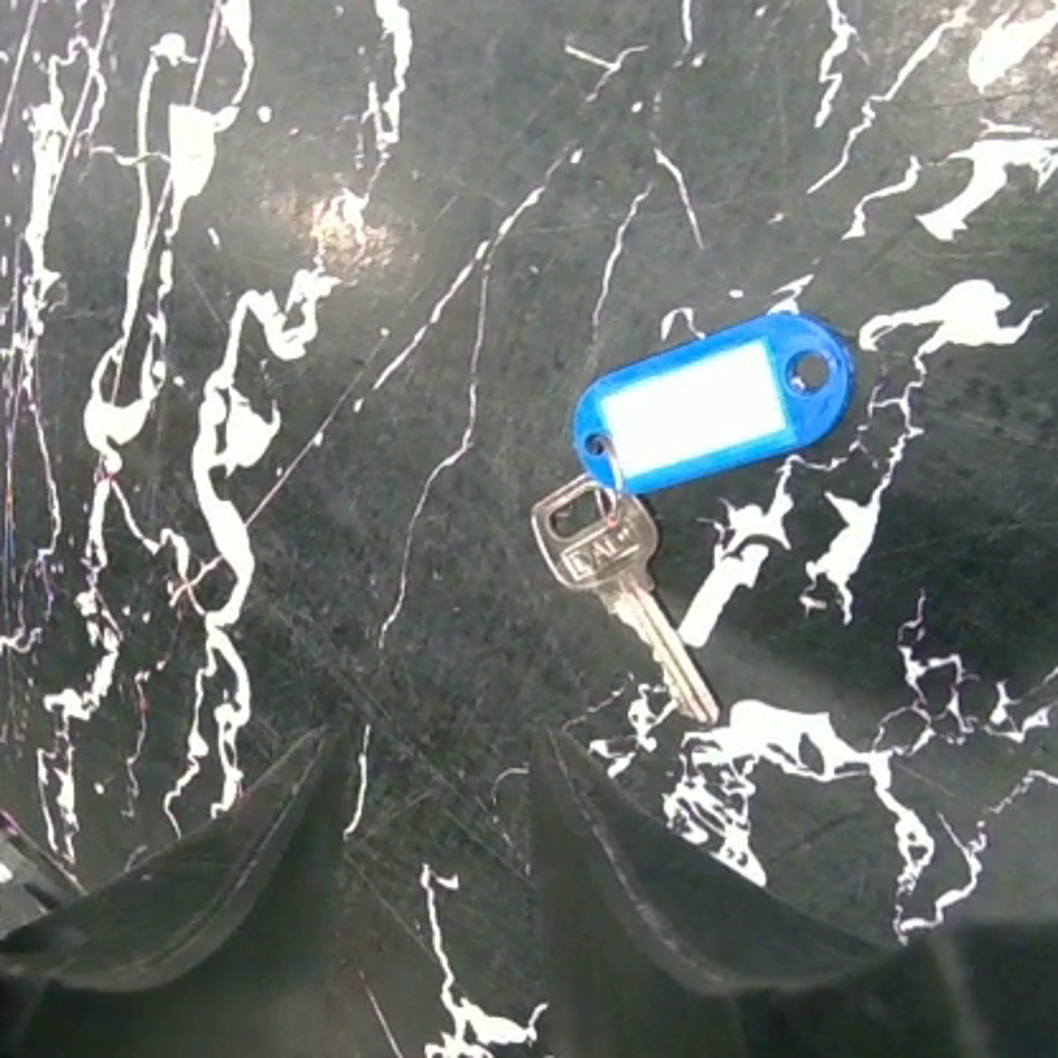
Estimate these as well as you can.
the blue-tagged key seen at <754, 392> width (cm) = 2.2
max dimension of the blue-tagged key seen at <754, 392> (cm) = 4.9
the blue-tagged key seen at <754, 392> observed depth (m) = 0.162
